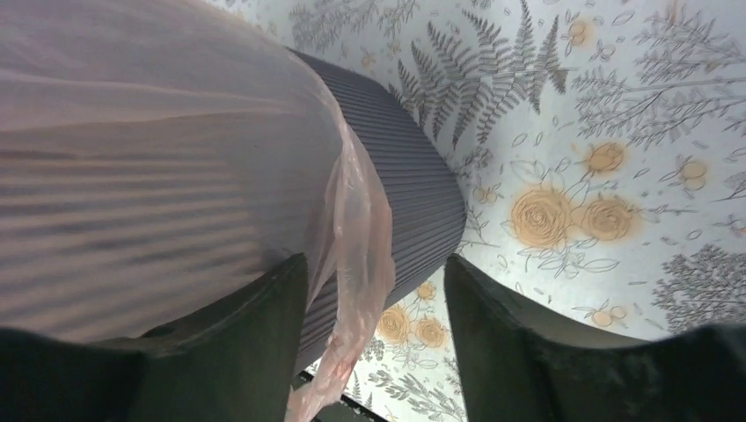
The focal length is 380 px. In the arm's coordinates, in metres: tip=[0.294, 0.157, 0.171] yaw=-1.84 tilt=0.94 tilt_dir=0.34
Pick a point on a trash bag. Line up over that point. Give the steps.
Trash bag: at (187, 171)
Spot straight below the gripper: (516, 212)
Error right in the image ~ -0.033 m
Error up in the image ~ 0.037 m
Image right, in the arm's axes = (cos(yaw), sin(yaw)) = (cos(-1.84), sin(-1.84)) = (-0.266, -0.964)
Image up, in the arm's axes = (-sin(yaw), cos(yaw)) = (0.964, -0.266)
Move = error right * image right + error up * image up = -0.033 * (-0.266, -0.964) + 0.037 * (0.964, -0.266) = (0.044, 0.022) m
Goal = tip + move = (0.294, 0.157) + (0.044, 0.022) = (0.338, 0.179) m
Length of the move = sqrt(0.044**2 + 0.022**2) = 0.049 m
Lined up before the move (within 0.02 m)? 0.049 >= 0.02, so no
